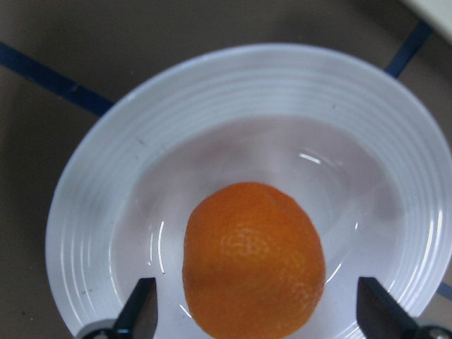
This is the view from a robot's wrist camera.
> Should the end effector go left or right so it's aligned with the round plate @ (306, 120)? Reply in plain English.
To line up with the round plate @ (306, 120), the gripper must shift right.
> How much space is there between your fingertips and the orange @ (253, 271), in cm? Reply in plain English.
From the end effector fingertips to the orange @ (253, 271) it is 0.9 cm.
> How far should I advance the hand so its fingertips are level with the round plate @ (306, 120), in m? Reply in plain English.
The gripper's remaining advance to be level with the round plate @ (306, 120) is 0.030 m.
